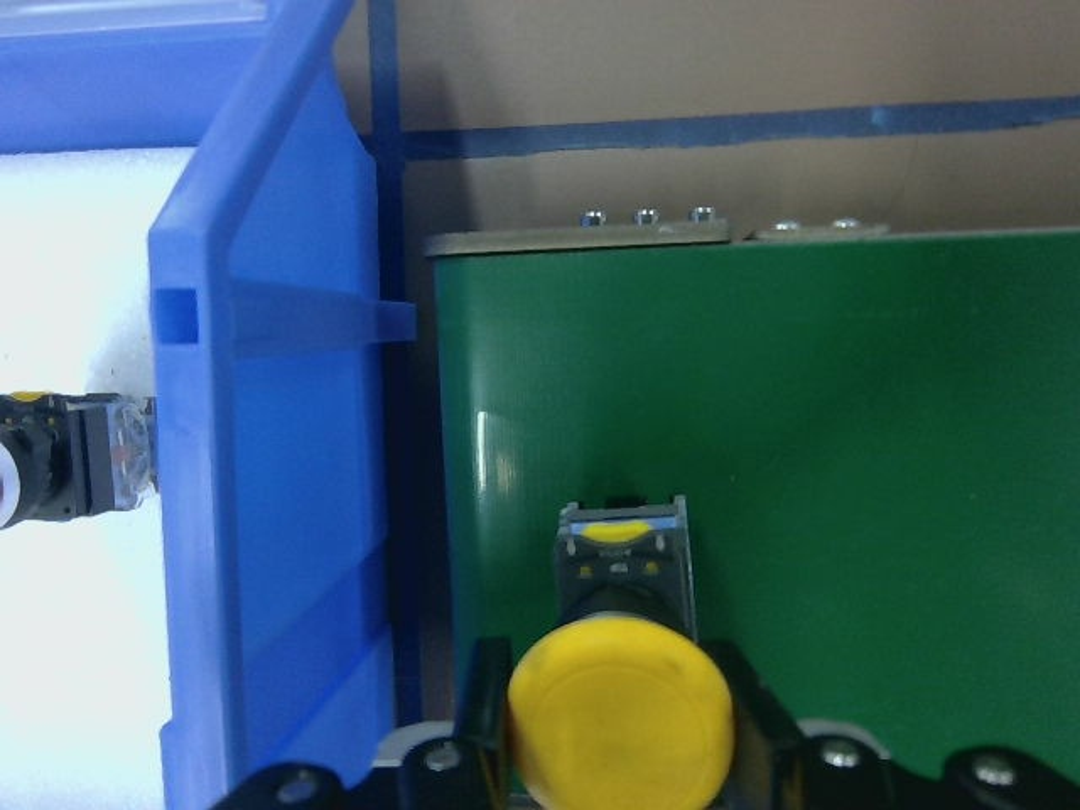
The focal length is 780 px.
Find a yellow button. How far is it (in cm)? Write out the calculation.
Position in the image: (620, 704)
Endpoints: (510, 712), (731, 712)
Size in the image = 731 - 510 = 221 px
Physical size ~ 3.6 cm
Distance from the camera = focal length * physical size / size in the image = 780 * 3.6 / 221 = 12.7 cm
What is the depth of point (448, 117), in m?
0.272
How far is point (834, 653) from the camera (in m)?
0.202
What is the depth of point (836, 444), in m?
0.199
